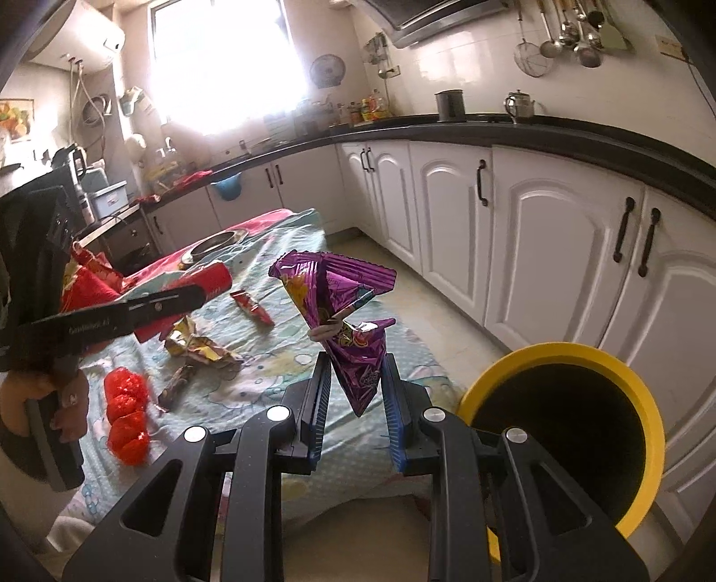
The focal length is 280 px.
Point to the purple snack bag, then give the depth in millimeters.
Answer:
[340, 314], 114 millimeters

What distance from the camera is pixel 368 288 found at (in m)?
0.114

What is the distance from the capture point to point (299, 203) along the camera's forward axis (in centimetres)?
162.8

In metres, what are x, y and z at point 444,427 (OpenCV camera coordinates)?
(0.026, 0.039, 0.072)

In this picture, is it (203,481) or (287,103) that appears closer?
(203,481)

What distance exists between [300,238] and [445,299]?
84.4 cm

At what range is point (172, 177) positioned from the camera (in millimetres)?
1481

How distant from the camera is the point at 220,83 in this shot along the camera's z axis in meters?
1.462

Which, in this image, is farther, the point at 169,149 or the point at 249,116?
the point at 249,116

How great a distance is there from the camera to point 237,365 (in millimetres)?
290

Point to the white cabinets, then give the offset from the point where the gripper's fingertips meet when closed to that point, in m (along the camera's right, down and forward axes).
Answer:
(528, 233), offset (0.410, -0.182, 0.419)

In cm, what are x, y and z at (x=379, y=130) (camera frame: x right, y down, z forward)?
(9.4, -64.9, 94.3)

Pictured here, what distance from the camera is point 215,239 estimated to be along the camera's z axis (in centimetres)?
69.1

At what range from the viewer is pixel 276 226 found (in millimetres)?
628

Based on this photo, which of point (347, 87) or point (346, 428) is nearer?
point (346, 428)

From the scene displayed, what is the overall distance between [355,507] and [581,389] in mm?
310

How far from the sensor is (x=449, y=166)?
0.728 metres

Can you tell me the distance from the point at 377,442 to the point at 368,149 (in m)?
1.260

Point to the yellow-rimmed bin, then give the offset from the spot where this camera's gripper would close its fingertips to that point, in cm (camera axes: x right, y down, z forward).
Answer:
(560, 358), offset (25.2, 4.3, 13.6)

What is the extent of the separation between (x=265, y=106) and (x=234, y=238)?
173.0 cm
